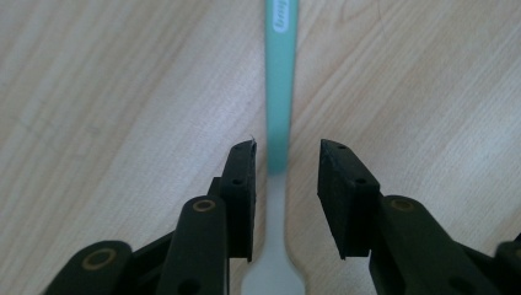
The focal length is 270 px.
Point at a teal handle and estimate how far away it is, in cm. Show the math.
Location: (275, 111)
Edge pixels: (266, 87), (291, 87)
Size in pixels = 291 - 266 = 25 px
True size ≈ 1.2 cm
Depth = focal length * true size / size in pixels = 270 * 1.2 / 25 = 13.0 cm
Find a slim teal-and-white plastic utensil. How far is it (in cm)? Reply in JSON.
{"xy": [274, 278], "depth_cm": 13.5}
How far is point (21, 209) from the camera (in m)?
0.141
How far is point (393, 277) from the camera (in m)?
0.061
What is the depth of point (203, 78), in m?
0.130
